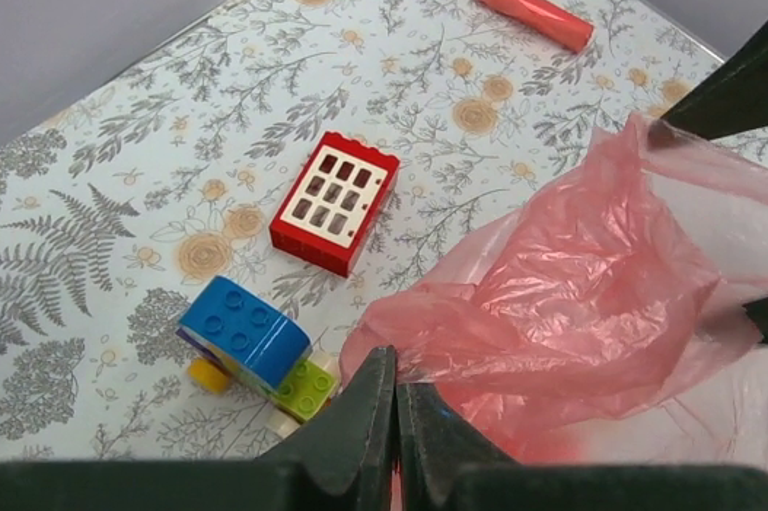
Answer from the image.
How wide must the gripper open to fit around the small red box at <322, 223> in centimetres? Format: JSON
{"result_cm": 6.4}
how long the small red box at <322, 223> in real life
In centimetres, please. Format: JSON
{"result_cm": 10.1}
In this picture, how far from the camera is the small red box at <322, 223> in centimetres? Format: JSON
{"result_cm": 41.6}
